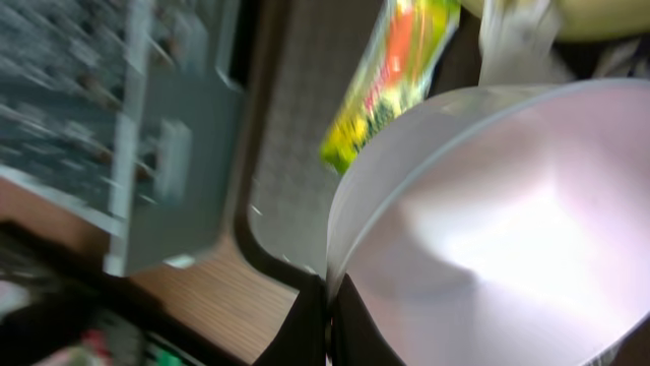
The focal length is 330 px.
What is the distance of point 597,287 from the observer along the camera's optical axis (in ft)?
0.430

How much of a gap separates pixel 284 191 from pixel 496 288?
0.169 metres

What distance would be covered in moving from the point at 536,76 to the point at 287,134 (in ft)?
0.548

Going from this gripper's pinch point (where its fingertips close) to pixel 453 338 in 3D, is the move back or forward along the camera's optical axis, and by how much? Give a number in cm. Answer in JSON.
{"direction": "forward", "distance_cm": 4.3}

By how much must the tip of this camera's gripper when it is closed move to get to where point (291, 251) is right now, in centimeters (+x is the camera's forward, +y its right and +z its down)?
(18.0, -2.5, 2.3)

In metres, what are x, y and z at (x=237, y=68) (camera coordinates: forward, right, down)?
(0.253, -0.065, -0.087)

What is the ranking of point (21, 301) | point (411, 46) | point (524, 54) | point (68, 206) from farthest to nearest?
1. point (21, 301)
2. point (68, 206)
3. point (411, 46)
4. point (524, 54)

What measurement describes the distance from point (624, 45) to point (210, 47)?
0.247 meters

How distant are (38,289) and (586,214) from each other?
19.92 inches

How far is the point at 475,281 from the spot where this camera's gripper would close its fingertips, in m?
0.088

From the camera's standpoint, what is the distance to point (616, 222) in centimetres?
12.3

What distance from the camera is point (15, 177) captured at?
1.156ft

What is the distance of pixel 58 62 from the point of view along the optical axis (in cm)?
34.0

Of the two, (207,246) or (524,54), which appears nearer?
(524,54)

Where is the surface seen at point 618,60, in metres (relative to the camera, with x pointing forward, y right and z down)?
(0.181, 0.164, -0.067)

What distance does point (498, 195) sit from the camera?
0.136 metres

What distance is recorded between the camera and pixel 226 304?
0.314 metres

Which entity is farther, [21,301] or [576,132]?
[21,301]

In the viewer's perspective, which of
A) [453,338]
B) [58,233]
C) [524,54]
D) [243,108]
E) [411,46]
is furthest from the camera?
[58,233]

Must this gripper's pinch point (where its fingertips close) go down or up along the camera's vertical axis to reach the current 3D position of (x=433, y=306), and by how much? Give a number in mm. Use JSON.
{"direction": "down", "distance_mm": 20}

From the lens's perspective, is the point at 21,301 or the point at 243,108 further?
the point at 21,301

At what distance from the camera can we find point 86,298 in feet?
1.199

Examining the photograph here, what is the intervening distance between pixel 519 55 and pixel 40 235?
1.764ft

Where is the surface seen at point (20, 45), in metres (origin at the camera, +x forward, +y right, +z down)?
(0.354, -0.326, -0.147)

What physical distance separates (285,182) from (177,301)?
0.609ft

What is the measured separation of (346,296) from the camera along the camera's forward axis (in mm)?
77

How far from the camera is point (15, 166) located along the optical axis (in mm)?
352
